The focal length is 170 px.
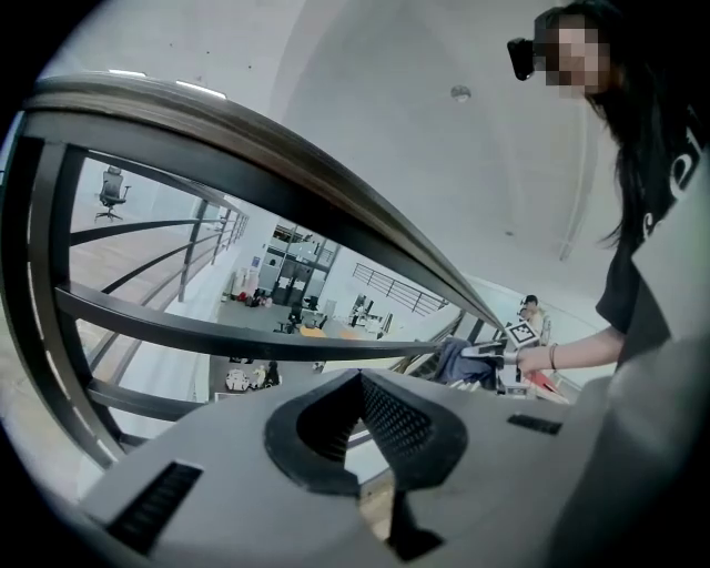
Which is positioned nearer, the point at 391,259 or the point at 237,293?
the point at 391,259

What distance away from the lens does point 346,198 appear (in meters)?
0.181

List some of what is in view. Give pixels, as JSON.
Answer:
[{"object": "plain white ceiling", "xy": [388, 110]}]

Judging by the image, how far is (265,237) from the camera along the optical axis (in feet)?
22.904

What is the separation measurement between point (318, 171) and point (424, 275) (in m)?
0.281

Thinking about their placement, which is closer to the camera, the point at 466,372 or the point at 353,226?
the point at 353,226

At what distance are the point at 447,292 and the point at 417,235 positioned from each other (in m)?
0.251

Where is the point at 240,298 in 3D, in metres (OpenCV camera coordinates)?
(-5.617, 0.693, 6.912)

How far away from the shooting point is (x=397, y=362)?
3668 millimetres

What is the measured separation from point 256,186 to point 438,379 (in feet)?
1.797

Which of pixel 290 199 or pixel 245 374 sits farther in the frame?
pixel 245 374

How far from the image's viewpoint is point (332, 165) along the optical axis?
15.6 centimetres

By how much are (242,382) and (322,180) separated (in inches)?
152.39

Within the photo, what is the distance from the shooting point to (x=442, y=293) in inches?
17.06

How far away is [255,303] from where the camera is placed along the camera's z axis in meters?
7.297

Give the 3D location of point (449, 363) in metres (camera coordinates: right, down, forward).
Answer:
(0.235, 0.206, 0.381)

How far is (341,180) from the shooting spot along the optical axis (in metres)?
0.167

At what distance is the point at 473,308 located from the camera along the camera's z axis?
660 mm
